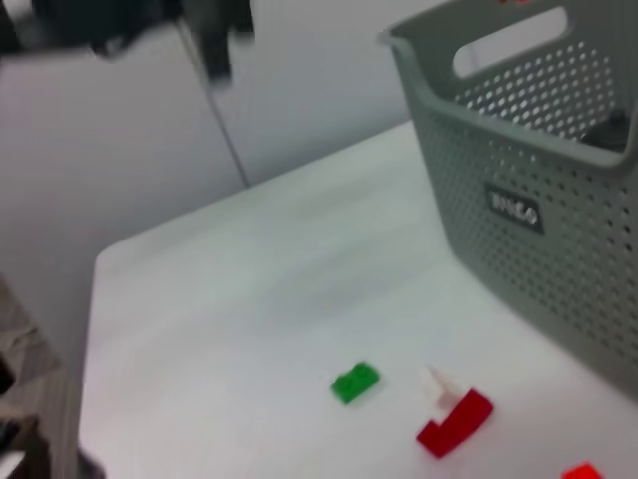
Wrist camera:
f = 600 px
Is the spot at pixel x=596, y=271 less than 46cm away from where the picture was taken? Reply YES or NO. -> YES
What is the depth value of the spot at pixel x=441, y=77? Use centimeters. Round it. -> 50cm
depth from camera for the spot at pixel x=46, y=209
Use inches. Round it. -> 32in
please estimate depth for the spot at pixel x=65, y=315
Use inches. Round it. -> 35in
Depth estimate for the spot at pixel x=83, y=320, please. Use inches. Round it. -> 35in
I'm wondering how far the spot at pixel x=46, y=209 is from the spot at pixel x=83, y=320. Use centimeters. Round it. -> 18cm
